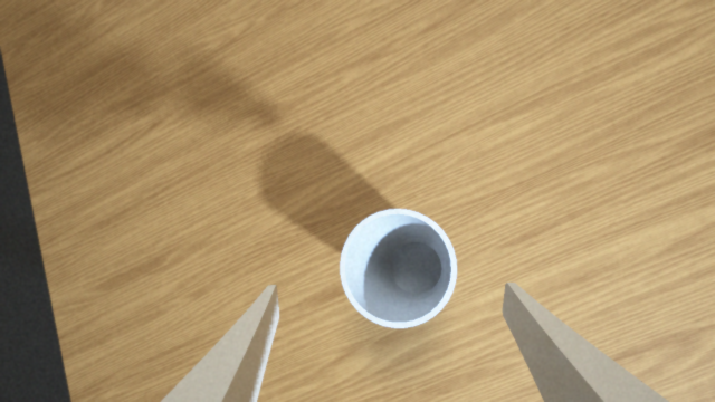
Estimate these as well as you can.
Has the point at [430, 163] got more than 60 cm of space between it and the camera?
no
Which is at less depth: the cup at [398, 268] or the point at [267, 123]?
the cup at [398, 268]
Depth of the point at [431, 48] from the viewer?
35.2 cm
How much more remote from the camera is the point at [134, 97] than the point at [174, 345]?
5.8 cm
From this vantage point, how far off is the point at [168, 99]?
41.4 cm
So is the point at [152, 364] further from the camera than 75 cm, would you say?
no
